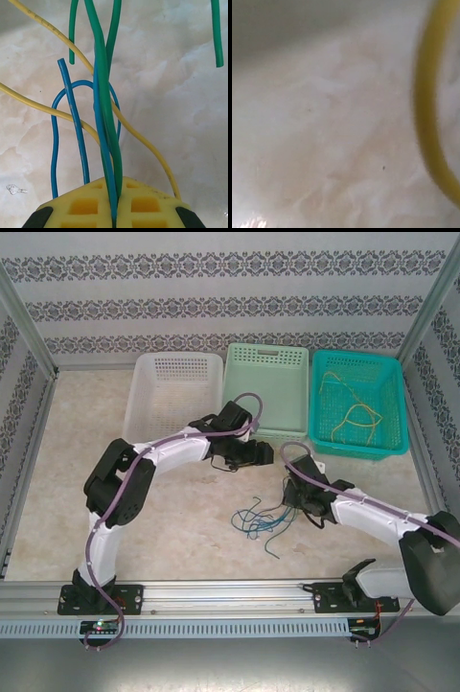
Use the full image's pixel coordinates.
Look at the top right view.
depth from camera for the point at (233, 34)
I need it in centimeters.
12.0 centimeters.
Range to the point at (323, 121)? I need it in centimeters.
14.2 centimeters or so.
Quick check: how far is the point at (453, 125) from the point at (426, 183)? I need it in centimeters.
I get 2.5 centimeters.
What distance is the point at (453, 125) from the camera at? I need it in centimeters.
Somewhere near 17.6 centimeters.
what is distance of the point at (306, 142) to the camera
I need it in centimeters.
It's roughly 13.9 centimeters from the lens.
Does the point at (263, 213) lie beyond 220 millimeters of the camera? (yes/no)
no
